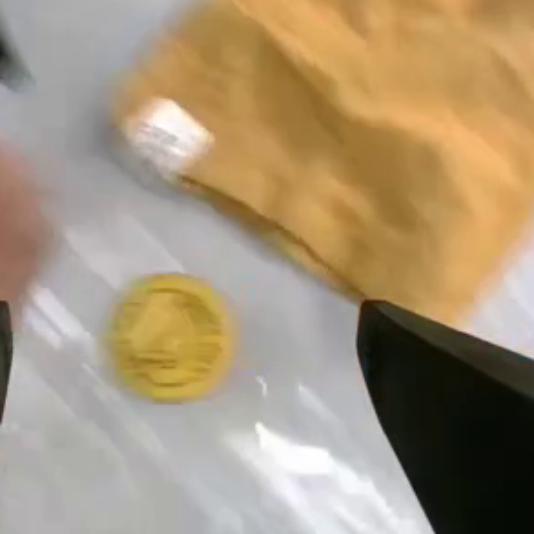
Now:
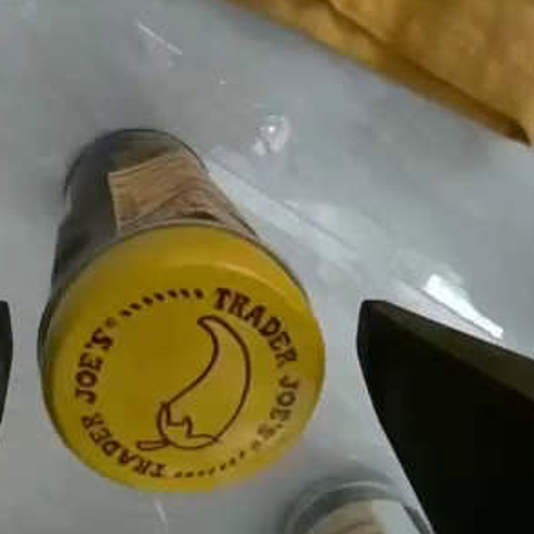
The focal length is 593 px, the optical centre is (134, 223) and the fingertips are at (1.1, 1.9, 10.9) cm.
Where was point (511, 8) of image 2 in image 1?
[403, 261]
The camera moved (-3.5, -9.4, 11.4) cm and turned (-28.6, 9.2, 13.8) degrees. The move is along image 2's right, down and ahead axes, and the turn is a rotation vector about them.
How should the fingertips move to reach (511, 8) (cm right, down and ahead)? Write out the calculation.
Same point in image 1: (403, 261)
Lens distortion: small
With the camera's turn undone = (403, 261) rotated by (28.6, -9.2, -13.8) degrees = (283, -105)
Parallax in x = 283 - 511 = -228 px
Pixels from centre = 283 - 134 = 149 px
Depth = (focal length * move right - pixels from centre * move ahead) / parallax = (593 * (-3.5) - 149 * 11.4) / (-228) = (-2075.5 - 1698.6) / (-228) = -3774.1 / (-228) = 16.6 cm
Right of the camera: about 10.7 cm
Down from the camera: about -6.1 cm
Offset = (right, down, depth) - fingertips = (10.7, -6.1, 16.6) - (1.1, 1.9, 10.9) = (9.6, -8.0, 5.7) cm
Between the fingers? no
